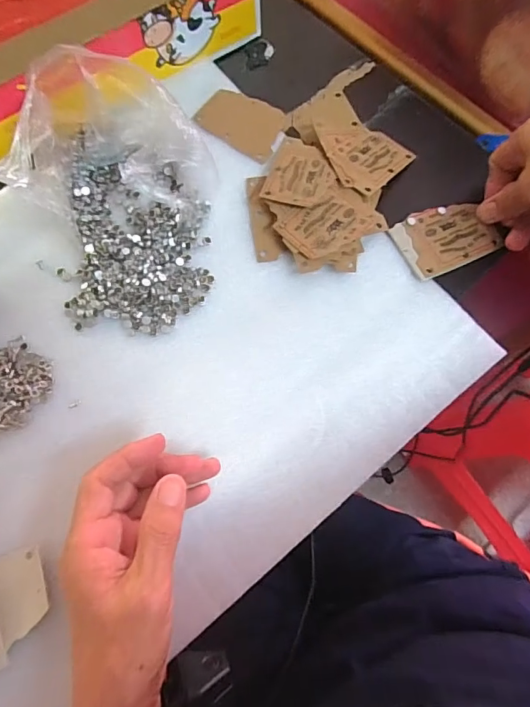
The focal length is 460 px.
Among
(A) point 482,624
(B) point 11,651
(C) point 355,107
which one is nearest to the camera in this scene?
(B) point 11,651

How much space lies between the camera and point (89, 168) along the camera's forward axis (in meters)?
0.385

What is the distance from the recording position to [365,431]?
1.078 ft

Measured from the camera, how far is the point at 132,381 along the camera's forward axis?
341 mm

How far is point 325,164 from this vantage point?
1.252 ft

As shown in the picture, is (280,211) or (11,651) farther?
(280,211)

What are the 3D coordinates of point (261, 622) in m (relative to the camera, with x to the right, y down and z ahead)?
(-0.003, 0.245, 0.419)

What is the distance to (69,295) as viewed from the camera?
36.2 centimetres

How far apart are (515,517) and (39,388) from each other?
3.468 ft

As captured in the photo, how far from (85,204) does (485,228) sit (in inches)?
13.01

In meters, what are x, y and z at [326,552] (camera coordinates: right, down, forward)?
(0.061, 0.196, 0.452)

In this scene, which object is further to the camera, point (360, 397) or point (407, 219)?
point (407, 219)

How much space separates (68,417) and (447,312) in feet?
0.967

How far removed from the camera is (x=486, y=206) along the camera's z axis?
375 millimetres

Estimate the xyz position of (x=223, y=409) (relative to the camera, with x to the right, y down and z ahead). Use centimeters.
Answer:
(-3.1, 4.2, 34.1)

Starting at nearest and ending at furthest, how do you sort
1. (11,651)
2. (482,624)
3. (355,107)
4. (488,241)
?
(11,651) → (482,624) → (488,241) → (355,107)

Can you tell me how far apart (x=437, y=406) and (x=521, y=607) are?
17.5 cm

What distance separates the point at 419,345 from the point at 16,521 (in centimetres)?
31.1

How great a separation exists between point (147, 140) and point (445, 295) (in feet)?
0.878

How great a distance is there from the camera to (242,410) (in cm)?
34.0

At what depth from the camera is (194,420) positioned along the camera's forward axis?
1.107 ft

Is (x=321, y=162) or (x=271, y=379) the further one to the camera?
(x=321, y=162)

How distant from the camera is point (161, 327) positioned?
351 millimetres
